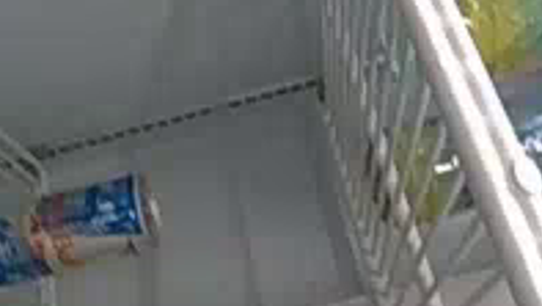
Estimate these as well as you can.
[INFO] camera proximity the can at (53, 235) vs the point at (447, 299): the can at (53, 235)
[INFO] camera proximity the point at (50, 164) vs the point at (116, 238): the point at (116, 238)
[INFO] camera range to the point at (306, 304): 51.6 centimetres
